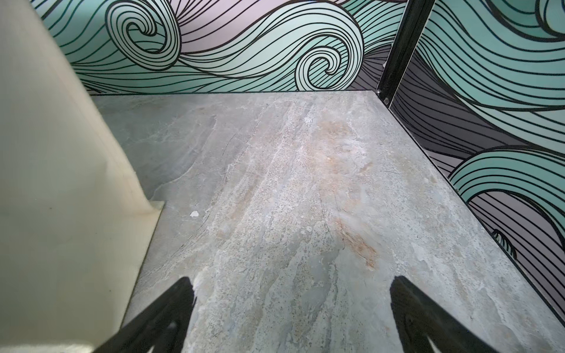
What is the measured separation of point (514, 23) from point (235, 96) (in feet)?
1.310

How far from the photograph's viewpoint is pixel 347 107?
14.85 inches

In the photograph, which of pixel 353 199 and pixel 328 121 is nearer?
pixel 353 199

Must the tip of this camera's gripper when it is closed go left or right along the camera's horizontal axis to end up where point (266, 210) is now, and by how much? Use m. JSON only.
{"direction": "left", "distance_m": 0.024}

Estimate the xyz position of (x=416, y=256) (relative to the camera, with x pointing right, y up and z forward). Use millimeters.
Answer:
(129, -77, 198)

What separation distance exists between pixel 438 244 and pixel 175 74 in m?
0.497

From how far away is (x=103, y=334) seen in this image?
137mm

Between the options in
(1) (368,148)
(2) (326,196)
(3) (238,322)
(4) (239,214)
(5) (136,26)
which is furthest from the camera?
(5) (136,26)

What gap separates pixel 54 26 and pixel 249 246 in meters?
0.470

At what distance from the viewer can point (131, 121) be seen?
31.1 centimetres

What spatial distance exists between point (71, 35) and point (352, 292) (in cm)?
55.1

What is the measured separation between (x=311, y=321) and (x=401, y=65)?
46.8 centimetres

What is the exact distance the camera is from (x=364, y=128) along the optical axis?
339 mm

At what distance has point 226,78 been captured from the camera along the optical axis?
0.413 m

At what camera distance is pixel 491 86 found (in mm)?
265

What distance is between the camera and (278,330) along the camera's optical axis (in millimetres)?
152

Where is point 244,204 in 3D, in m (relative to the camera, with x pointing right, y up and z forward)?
(-0.049, -0.032, 0.224)

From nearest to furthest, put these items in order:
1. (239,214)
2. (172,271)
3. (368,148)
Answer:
1. (172,271)
2. (239,214)
3. (368,148)

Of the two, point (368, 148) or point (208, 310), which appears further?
point (368, 148)

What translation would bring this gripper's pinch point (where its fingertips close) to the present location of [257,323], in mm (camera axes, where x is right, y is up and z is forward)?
(-24, -57, 59)

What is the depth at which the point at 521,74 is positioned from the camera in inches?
9.26

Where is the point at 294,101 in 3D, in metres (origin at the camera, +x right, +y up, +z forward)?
(0.013, 0.131, 0.380)

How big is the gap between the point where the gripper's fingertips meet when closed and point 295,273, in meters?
0.092

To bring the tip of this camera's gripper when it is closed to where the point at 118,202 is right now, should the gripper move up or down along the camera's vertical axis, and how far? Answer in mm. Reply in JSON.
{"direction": "up", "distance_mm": 28}

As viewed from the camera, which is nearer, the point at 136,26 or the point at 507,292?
the point at 507,292

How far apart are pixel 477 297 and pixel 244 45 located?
18.26 inches

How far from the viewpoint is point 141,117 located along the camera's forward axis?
32.1 centimetres
